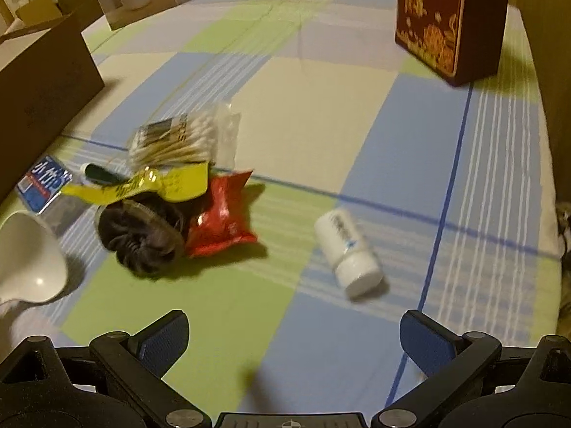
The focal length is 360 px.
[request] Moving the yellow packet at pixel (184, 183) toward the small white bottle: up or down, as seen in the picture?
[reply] down
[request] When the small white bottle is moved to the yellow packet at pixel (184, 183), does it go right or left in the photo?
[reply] left
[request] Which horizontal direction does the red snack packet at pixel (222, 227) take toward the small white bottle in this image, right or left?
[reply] right
